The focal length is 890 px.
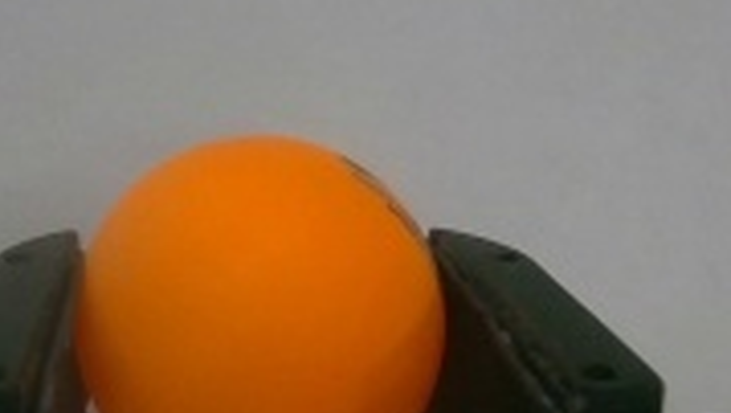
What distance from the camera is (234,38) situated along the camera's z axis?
6.48 inches

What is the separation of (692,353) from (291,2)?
0.093 m

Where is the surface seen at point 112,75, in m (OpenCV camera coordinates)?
(-0.045, -0.023, 0.152)

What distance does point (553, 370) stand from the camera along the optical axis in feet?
0.227

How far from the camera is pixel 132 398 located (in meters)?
0.076

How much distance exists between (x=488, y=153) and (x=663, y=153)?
0.035 metres

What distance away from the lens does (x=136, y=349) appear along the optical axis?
7.3 centimetres

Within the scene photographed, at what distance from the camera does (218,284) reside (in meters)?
0.070

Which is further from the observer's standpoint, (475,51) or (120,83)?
(475,51)

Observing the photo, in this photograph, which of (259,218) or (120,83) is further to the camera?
(120,83)

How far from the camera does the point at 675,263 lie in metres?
0.169

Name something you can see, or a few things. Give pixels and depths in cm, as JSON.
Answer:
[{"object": "ball", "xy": [255, 316], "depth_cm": 7.0}]

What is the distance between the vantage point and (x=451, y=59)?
17.8 cm

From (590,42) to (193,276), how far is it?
13.8 centimetres

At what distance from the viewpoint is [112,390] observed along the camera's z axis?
0.079 m

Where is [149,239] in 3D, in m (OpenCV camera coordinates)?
(-0.018, 0.003, 0.073)

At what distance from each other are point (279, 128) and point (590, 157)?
58 mm
